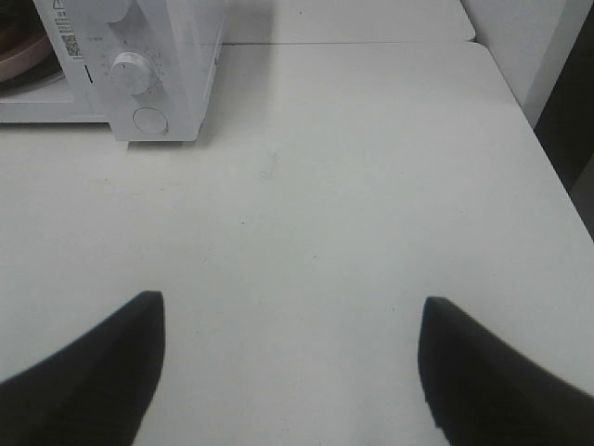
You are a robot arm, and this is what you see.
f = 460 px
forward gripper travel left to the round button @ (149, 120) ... 15.5 inches.
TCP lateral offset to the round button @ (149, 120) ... 5.8 inches left.
